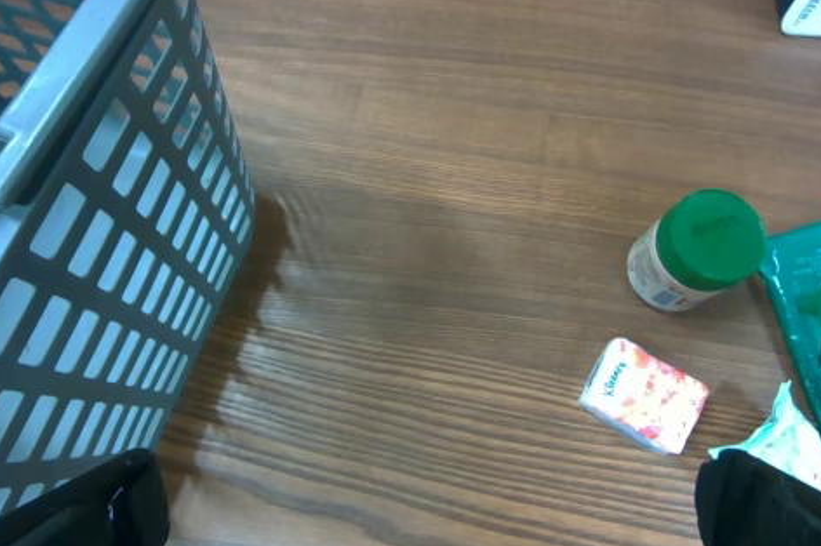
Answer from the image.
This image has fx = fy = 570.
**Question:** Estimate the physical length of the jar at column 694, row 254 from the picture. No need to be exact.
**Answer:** ~10 cm

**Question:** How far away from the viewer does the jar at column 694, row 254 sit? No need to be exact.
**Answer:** ~37 cm

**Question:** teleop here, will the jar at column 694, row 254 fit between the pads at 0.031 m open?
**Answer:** no

